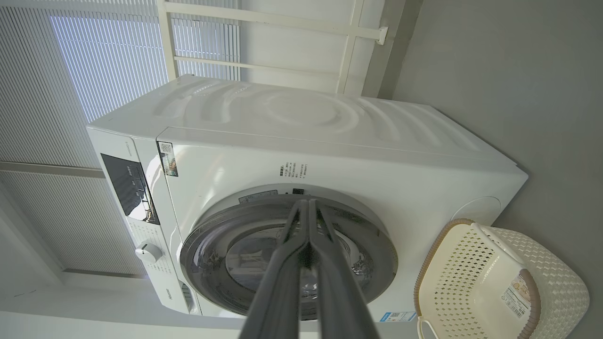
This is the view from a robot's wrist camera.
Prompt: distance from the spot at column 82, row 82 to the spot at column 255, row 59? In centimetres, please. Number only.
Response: 94.3

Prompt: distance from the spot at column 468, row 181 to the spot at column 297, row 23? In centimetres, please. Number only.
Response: 103.8

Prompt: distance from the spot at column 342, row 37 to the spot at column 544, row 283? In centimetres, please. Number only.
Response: 121.0

